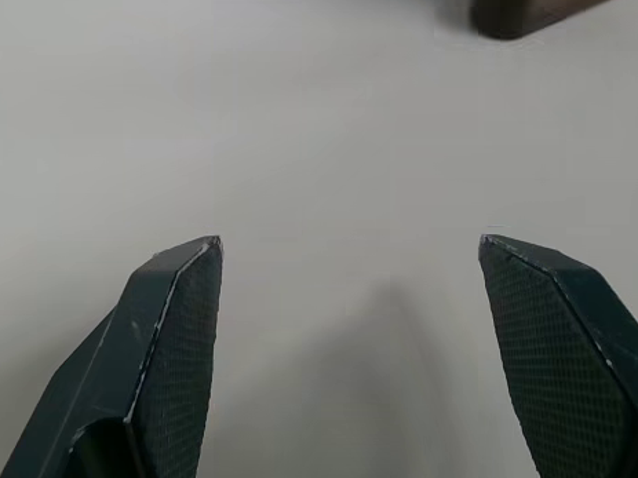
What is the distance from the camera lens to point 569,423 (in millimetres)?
72

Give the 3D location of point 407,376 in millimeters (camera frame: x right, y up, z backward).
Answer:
(17, -26, -106)

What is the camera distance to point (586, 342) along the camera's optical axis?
6.8cm

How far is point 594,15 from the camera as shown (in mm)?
194

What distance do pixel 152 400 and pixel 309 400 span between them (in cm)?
4.4

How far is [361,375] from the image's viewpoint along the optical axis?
107mm

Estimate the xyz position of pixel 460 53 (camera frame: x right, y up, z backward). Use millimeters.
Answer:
(48, 63, -180)

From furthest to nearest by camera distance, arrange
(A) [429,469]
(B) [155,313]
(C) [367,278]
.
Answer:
(C) [367,278], (A) [429,469], (B) [155,313]

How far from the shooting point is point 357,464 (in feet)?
0.32

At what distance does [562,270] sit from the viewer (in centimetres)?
7.8

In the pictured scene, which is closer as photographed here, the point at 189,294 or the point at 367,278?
the point at 189,294

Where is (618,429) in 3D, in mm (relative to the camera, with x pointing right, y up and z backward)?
(34, -21, -63)

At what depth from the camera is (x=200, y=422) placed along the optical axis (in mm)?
85

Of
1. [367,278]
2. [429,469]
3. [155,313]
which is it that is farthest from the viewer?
[367,278]

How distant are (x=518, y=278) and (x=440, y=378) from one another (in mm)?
27

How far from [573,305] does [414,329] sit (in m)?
0.04

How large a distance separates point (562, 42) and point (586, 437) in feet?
0.51

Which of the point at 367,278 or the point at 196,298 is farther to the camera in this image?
the point at 367,278

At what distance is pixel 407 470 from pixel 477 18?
155 mm

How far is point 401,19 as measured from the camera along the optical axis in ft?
0.63

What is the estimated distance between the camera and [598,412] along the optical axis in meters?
0.07

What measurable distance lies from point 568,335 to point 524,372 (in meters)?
0.02
